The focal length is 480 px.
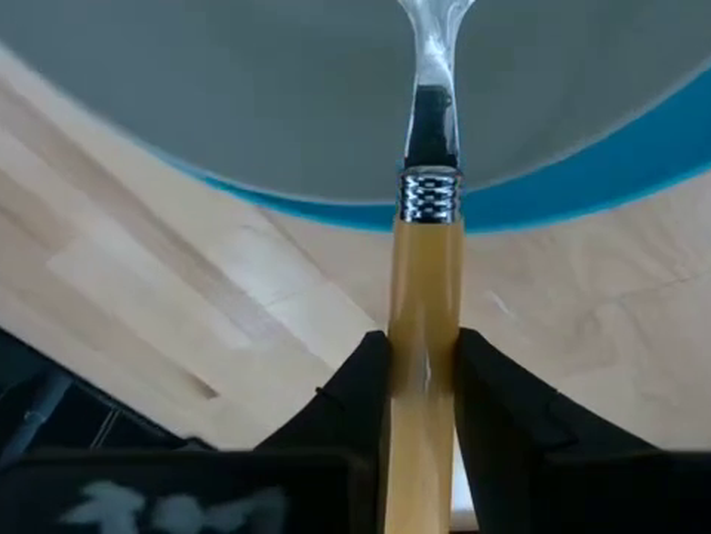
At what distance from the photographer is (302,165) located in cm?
11.9

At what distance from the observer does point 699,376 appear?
23.4cm

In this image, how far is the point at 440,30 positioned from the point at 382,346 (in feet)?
0.193

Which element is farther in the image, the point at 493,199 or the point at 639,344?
the point at 639,344

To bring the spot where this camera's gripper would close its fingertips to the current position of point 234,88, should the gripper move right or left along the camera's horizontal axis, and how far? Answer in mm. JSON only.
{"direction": "left", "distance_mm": 45}

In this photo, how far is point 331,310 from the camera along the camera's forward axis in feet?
0.786

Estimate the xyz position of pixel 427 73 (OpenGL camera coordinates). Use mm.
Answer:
(13, 34, -84)

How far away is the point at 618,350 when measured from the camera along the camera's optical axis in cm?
23.1

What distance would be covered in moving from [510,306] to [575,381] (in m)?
0.074

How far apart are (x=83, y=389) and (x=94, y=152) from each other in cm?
22.7

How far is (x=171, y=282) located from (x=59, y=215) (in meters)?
0.058

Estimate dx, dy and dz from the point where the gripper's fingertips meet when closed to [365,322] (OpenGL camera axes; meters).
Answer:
(-0.010, -0.009, -0.134)

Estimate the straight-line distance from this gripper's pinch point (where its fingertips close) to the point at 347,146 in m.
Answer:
0.054

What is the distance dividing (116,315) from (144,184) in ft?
0.348

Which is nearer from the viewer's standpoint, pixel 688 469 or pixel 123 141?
pixel 688 469

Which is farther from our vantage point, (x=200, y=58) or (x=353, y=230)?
(x=353, y=230)

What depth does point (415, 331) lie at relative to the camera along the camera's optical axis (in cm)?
9.4

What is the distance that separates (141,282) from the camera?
0.826 ft

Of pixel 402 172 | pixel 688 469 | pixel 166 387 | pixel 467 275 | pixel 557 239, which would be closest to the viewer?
pixel 688 469

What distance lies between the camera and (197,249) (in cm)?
22.7

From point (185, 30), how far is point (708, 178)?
0.172 metres

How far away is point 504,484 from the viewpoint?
6.9cm

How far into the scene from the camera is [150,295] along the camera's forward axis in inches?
10.17

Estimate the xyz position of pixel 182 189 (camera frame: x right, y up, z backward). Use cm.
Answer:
(-7.2, 3.2, -20.3)

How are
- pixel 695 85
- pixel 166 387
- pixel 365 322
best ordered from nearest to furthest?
pixel 695 85 → pixel 365 322 → pixel 166 387

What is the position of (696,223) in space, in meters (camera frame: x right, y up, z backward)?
(0.128, 0.016, -0.174)

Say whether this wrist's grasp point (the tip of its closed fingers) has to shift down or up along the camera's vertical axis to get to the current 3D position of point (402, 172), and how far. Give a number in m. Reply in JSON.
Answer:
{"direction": "up", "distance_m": 0.036}
